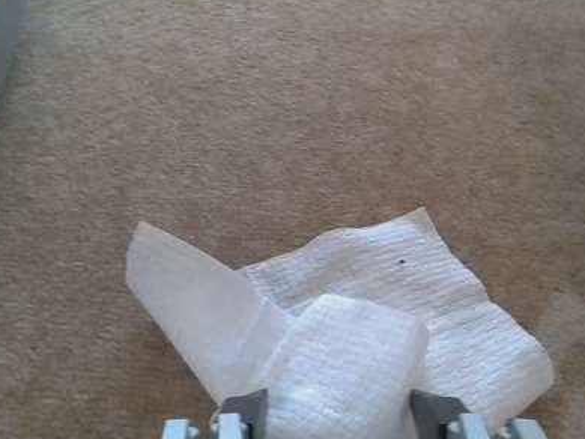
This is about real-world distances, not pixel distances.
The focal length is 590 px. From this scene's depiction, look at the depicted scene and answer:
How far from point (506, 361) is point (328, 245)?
9.7cm

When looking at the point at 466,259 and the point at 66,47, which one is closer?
the point at 466,259

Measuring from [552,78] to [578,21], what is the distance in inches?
3.13

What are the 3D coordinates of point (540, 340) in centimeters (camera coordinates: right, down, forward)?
(11.1, 5.4, 25.5)

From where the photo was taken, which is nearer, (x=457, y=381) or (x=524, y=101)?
(x=457, y=381)

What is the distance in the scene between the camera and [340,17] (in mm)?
428

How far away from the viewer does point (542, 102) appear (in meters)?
0.370

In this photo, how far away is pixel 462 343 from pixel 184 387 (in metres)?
0.117

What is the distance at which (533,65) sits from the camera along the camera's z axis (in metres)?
0.395

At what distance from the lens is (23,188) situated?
0.310m

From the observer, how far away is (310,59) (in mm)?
393

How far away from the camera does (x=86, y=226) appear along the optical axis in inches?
11.57

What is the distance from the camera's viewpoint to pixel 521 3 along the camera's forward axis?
1.469 ft

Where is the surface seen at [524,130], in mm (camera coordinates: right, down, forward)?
(138, -53, 351)

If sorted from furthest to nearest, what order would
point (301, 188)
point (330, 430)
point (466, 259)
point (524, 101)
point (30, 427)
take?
point (524, 101), point (301, 188), point (466, 259), point (30, 427), point (330, 430)

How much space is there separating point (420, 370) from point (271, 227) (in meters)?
0.106

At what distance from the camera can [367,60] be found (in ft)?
1.291
